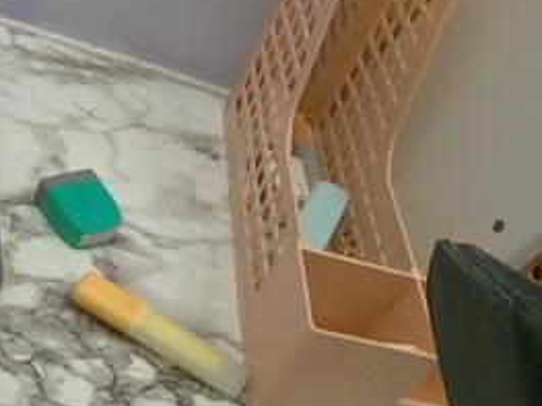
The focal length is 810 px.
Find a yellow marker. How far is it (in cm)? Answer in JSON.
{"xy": [97, 295], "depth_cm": 48.9}
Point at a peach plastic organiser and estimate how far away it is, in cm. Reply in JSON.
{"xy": [363, 378], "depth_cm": 46.8}
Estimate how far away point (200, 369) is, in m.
0.488
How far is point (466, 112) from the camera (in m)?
0.591
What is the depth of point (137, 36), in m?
0.729
